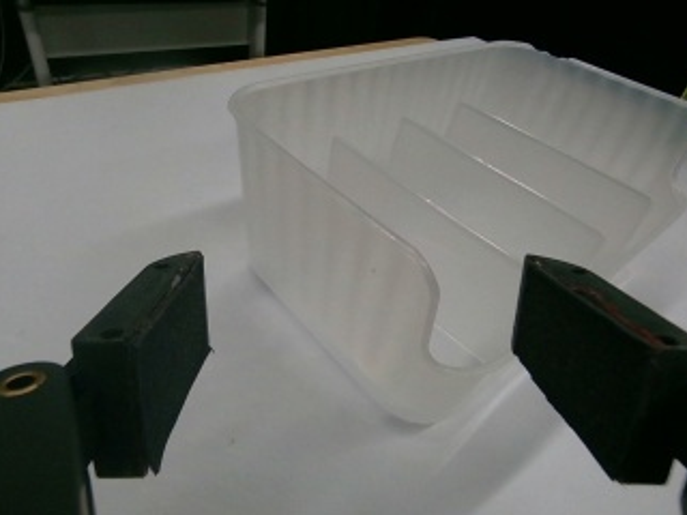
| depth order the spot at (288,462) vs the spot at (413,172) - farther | spot at (413,172) |
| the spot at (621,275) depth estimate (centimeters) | 29.7 |
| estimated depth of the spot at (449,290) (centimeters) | 22.3 |
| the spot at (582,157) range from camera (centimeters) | 30.8 |
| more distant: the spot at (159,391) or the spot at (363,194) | spot at (363,194) |
